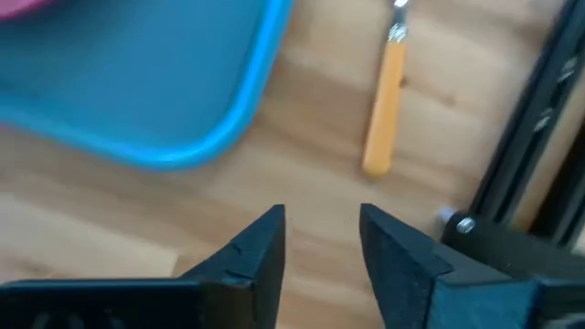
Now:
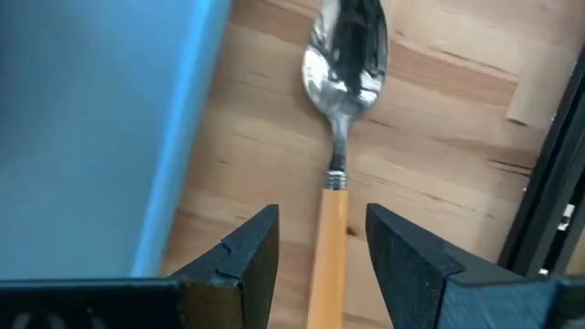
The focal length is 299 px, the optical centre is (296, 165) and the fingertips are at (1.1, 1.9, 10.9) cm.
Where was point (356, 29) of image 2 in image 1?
out of view
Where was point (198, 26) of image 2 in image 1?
out of view
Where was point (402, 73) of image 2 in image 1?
out of view
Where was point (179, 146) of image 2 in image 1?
out of view
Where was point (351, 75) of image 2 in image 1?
out of view
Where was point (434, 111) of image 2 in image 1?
out of view
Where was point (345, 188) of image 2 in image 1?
[404, 43]
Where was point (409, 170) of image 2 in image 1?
[453, 34]
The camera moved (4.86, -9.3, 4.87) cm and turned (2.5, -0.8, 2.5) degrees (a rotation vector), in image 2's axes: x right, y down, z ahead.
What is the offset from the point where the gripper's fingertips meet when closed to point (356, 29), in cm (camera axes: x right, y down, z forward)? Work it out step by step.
Same point in image 1: out of view, so can't triangulate
Depth: about 14.5 cm
Right of the camera = (x - centre x) * depth / focal length = (356 - 296) * 14.5 / 299 = 2.9 cm
Down from the camera = (y - centre y) * depth / focal length = (29 - 165) * 14.5 / 299 = -6.6 cm
Offset = (right, down, depth) - fingertips = (2.9, -6.6, 14.5) - (1.1, 1.9, 10.9) = (1.8, -8.5, 3.6) cm
Between the fingers? no
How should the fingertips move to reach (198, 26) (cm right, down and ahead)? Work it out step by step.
Same point in image 1: out of view, so can't triangulate
Depth: about 15.0 cm
Right of the camera = (x - centre x) * depth / focal length = (198 - 296) * 15.0 / 299 = -4.9 cm
Down from the camera = (y - centre y) * depth / focal length = (26 - 165) * 15.0 / 299 = -7.0 cm
Offset = (right, down, depth) - fingertips = (-4.9, -7.0, 15.0) - (1.1, 1.9, 10.9) = (-6.0, -8.9, 4.1) cm
Between the fingers? no
